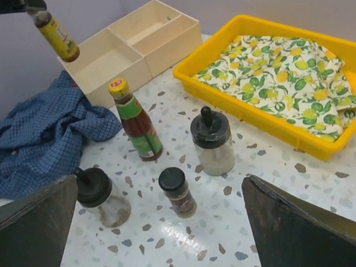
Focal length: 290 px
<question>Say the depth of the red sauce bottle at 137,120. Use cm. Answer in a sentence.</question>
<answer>Along the camera's viewing axis, the red sauce bottle at 137,120 is 50.5 cm out.</answer>
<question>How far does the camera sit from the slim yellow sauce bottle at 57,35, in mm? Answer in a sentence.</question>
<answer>Measured from the camera, the slim yellow sauce bottle at 57,35 is 556 mm away.</answer>
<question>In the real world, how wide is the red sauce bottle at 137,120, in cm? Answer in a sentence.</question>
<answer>Width-wise, the red sauce bottle at 137,120 comes in at 4.7 cm.</answer>
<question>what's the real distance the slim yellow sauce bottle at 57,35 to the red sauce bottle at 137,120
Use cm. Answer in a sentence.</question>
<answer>From the slim yellow sauce bottle at 57,35 to the red sauce bottle at 137,120 it is 23.6 cm.</answer>
